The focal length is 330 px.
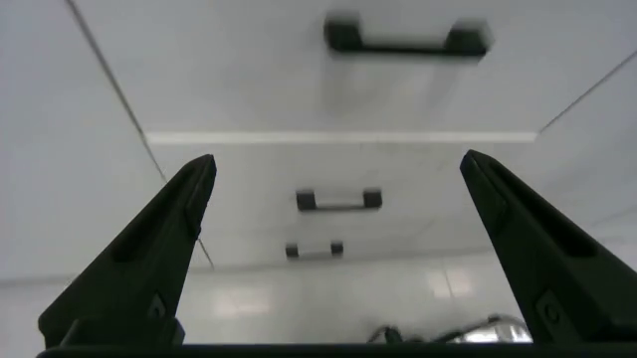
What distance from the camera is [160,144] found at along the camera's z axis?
0.251 metres

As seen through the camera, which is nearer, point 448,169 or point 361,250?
point 448,169

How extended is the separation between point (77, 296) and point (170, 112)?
0.587 feet

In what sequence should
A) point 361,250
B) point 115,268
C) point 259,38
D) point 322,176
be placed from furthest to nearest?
1. point 361,250
2. point 322,176
3. point 259,38
4. point 115,268

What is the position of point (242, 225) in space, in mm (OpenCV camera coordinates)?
(-91, 53, 397)

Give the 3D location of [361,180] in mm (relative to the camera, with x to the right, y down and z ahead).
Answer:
(45, -1, 335)

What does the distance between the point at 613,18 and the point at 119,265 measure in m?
0.298

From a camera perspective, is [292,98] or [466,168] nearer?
[466,168]

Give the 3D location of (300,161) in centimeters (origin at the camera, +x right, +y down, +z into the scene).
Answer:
(-1.5, -1.8, 29.3)

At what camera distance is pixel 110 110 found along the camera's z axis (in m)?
0.218

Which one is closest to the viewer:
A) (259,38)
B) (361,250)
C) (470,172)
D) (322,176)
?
(470,172)

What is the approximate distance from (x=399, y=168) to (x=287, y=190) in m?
0.114

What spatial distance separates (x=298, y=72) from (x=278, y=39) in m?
0.026

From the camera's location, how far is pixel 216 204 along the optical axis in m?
0.346

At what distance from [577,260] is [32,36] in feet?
0.818

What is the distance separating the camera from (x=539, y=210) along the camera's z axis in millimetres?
95

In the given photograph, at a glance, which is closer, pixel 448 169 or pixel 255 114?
pixel 255 114

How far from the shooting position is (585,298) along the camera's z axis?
7.1 cm

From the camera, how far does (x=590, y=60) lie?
9.31 inches

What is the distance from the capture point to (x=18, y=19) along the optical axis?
0.163 m

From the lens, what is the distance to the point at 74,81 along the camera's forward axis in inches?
7.73

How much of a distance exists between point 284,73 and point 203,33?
0.053 meters

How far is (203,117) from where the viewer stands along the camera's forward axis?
0.234m
